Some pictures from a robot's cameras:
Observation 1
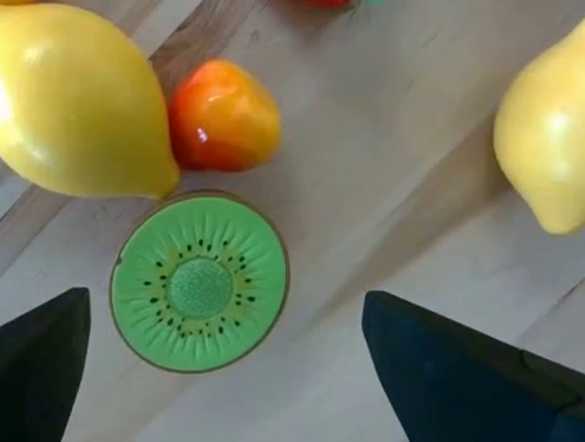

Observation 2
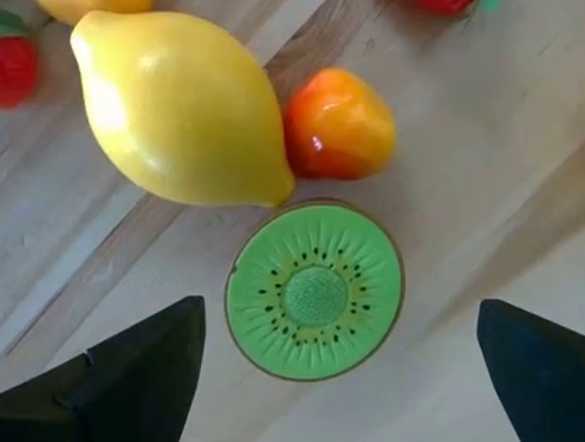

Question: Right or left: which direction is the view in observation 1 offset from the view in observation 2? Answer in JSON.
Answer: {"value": "right"}

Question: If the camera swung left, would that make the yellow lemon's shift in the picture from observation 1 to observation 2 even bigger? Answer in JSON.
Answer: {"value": "yes"}

